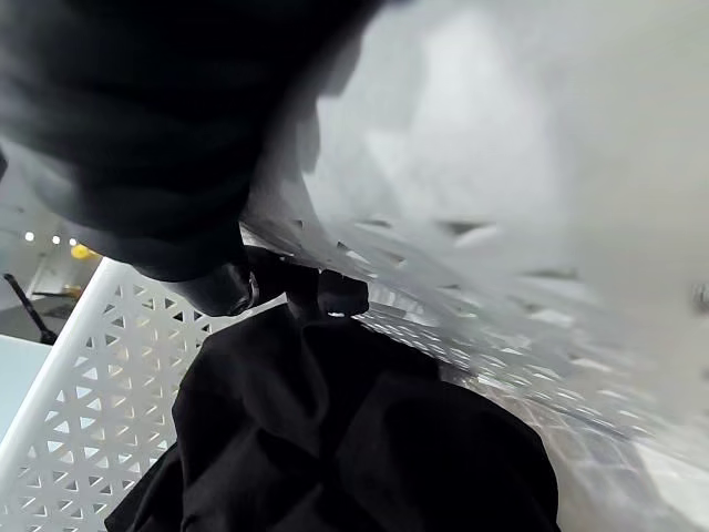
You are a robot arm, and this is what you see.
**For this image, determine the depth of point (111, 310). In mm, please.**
I'd say 177mm.

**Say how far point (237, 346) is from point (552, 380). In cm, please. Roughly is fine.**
The distance is about 12cm.

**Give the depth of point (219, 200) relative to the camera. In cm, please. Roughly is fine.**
I'd say 6cm.

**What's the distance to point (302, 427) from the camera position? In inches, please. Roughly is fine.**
I'd say 5in.

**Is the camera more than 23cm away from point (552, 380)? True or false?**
false

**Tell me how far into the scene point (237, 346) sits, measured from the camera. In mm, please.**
Around 149mm.

